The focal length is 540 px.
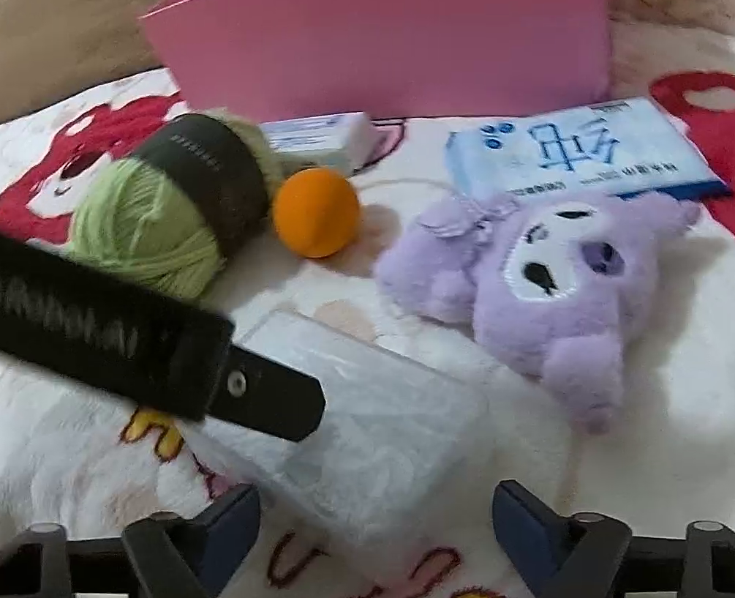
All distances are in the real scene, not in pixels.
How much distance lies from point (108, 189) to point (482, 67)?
0.643 ft

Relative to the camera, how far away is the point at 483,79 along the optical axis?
276 millimetres

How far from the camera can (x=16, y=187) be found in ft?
1.471

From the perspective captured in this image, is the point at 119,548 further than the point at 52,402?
No

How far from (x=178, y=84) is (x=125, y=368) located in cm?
29.7

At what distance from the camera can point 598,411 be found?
137mm

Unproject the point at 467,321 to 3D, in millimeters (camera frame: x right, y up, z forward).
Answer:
(34, -7, 183)

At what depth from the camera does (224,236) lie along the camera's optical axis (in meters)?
0.235

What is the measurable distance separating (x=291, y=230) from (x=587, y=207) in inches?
4.72

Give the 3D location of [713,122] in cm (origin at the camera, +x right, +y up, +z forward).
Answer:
(18.4, 10.1, 23.9)

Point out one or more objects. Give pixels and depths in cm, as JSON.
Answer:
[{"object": "pink box", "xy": [396, 25], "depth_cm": 26.9}]

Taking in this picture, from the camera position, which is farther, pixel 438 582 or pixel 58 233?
pixel 58 233

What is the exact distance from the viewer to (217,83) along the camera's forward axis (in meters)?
0.335

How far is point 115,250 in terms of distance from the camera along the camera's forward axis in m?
0.208

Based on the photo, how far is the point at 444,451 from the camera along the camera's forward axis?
12.2cm

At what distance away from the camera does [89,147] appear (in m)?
0.437

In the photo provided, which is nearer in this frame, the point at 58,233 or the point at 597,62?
the point at 597,62

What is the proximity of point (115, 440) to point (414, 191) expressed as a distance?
0.173 metres
